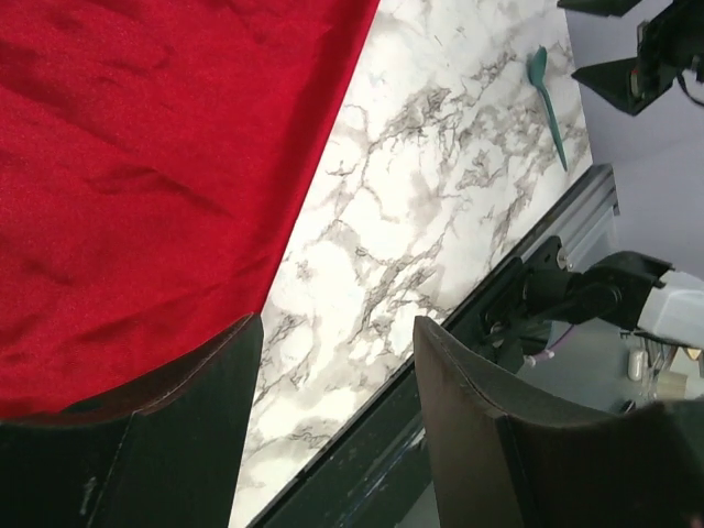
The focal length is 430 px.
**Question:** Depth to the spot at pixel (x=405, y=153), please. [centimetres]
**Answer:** The depth is 40.6 cm.

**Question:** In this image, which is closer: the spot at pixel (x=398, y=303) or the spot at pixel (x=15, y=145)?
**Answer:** the spot at pixel (x=15, y=145)

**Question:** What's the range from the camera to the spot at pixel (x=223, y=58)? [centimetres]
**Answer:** The spot at pixel (x=223, y=58) sits about 28.8 cm away.

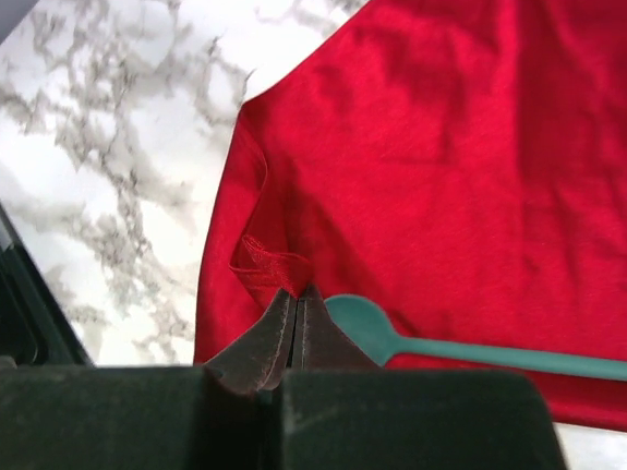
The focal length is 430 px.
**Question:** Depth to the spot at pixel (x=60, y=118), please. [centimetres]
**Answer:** The depth is 37.1 cm.

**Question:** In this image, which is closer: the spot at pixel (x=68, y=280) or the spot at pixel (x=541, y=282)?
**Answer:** the spot at pixel (x=541, y=282)

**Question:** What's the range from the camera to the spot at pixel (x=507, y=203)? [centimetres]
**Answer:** The spot at pixel (x=507, y=203) sits about 21.2 cm away.

